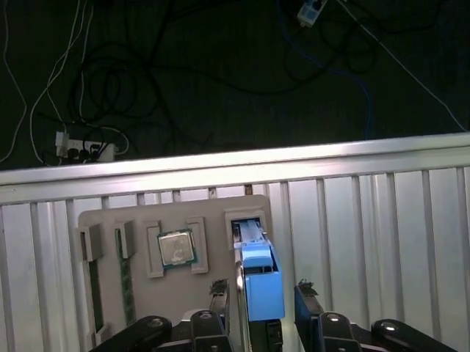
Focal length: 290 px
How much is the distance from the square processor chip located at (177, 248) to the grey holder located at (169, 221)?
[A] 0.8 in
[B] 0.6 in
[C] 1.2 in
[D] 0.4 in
C
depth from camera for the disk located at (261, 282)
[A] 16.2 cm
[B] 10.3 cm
A
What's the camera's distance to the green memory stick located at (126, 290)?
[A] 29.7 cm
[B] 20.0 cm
A
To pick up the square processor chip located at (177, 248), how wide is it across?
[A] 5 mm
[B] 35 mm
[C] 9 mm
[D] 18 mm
B
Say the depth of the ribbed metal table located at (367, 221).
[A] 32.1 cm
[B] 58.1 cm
A
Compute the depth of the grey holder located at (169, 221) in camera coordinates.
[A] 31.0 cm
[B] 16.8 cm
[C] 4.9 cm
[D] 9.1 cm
A
